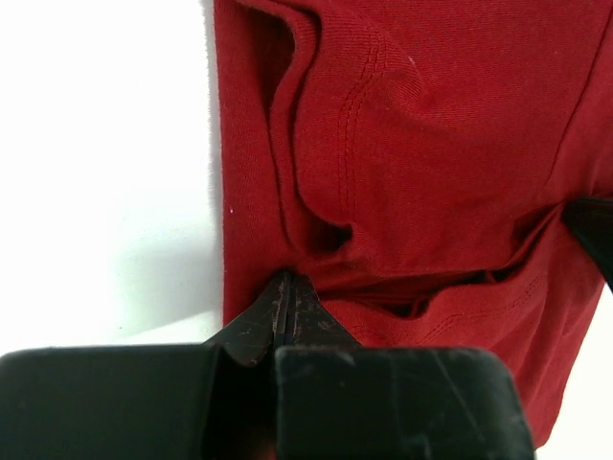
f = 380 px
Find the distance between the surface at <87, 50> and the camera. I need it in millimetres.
About 95 mm
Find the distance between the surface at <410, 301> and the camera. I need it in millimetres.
About 165 mm
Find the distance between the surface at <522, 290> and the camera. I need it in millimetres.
About 187 mm
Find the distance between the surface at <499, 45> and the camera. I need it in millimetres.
About 140 mm
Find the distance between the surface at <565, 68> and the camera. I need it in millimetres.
About 153 mm
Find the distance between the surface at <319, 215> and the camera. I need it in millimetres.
About 131 mm
